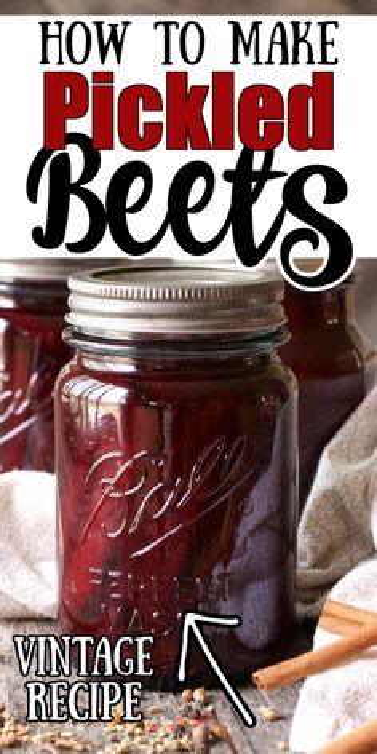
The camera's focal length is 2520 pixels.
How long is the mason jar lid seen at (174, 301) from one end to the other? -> My estimate is 72 millimeters.
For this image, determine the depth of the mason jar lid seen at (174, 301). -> 848 millimeters or so.
